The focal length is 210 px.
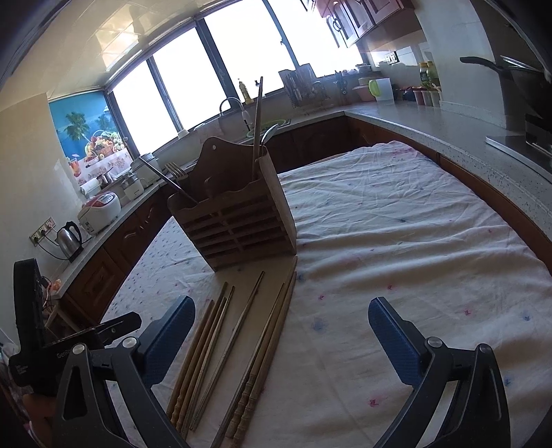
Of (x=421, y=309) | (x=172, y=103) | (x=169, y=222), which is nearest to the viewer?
(x=421, y=309)

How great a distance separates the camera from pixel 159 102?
5.342ft

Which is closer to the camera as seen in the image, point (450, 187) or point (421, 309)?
point (421, 309)

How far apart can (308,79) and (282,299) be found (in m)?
1.613

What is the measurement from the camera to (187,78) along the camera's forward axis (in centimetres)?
151.5

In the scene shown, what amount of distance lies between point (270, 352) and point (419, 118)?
29.14 inches

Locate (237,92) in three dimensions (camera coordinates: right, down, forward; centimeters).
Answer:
(-39.1, -132.0, 158.6)

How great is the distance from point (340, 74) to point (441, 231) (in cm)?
157.5

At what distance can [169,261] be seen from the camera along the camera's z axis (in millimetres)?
420

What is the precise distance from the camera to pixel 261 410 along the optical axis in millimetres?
137

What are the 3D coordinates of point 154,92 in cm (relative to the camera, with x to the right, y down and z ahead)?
(-132.8, -151.8, 155.8)

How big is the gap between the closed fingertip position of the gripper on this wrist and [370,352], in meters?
0.101

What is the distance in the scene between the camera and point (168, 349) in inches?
3.00

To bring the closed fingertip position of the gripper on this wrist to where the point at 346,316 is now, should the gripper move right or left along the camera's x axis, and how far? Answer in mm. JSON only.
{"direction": "right", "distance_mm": 63}

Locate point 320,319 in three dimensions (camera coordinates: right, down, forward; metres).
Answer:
(0.040, 0.083, 0.198)

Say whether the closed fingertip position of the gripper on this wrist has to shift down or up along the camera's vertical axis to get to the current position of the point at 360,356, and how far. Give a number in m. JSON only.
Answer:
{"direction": "down", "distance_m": 0.065}

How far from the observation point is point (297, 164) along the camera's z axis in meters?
1.302

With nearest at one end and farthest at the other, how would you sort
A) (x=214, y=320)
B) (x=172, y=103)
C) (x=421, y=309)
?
(x=421, y=309)
(x=214, y=320)
(x=172, y=103)

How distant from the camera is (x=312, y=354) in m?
0.171

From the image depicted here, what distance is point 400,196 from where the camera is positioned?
0.306 meters

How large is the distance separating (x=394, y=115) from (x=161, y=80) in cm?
220.6

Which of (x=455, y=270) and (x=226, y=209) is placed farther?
(x=226, y=209)

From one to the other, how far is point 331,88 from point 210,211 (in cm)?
156.9

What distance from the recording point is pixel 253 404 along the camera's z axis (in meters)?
0.142

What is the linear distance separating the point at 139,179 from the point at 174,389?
177.8cm

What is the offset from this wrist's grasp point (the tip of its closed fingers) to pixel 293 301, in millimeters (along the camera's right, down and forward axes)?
(13, 36, 101)

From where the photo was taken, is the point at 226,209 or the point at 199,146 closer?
the point at 226,209
